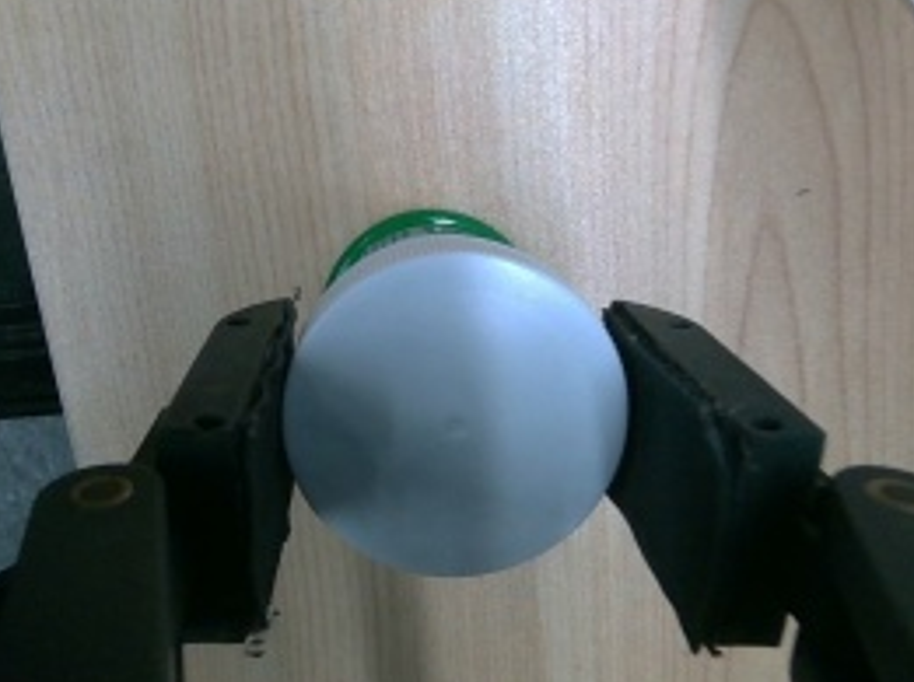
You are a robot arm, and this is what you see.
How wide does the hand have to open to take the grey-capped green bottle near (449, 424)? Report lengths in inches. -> That'd be about 1.5 inches.
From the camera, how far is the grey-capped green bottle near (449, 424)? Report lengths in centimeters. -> It's 8.2 centimeters away.
